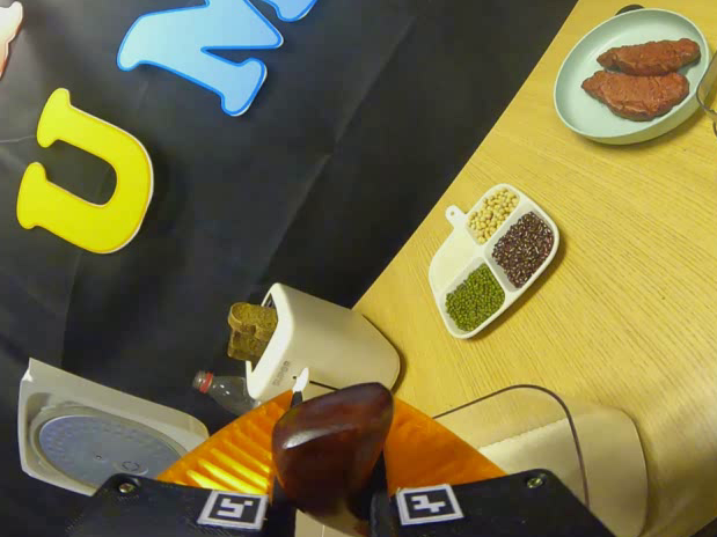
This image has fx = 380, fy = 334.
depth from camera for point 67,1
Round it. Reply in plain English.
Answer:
It's roughly 14in from the lens.
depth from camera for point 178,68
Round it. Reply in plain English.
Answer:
It's roughly 18in from the lens.
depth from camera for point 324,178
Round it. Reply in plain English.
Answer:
It's roughly 23in from the lens.
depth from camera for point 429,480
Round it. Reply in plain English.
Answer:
It's roughly 3in from the lens.
